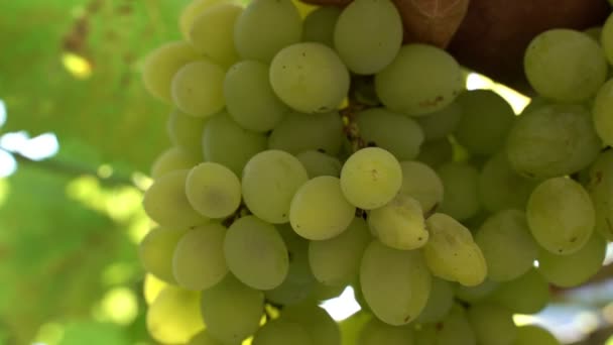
1. Determine the physical width of the green grape seen at (x=553, y=141). In cm, please. Tell me briefly.
It measures about 1.9 centimeters.
2. What's the distance to the green grape seen at (x=553, y=141) from the camera position? In cm, please. Tell me briefly.
Somewhere near 28.1 centimeters.
